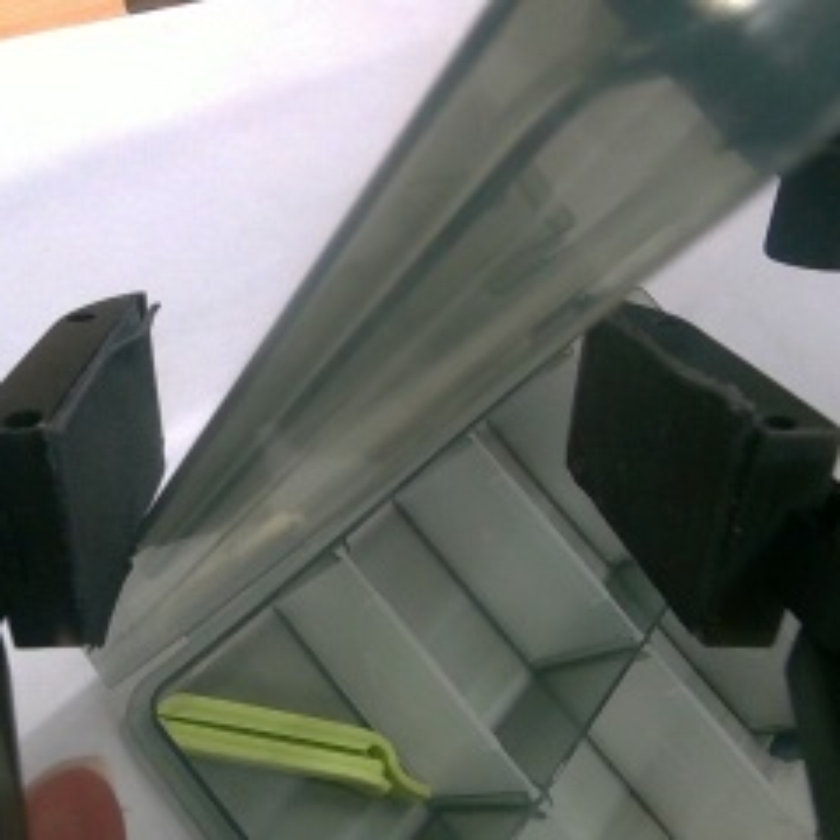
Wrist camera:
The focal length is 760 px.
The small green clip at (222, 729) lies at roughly 16.0 cm from the camera.
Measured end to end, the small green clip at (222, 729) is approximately 5.4 cm.
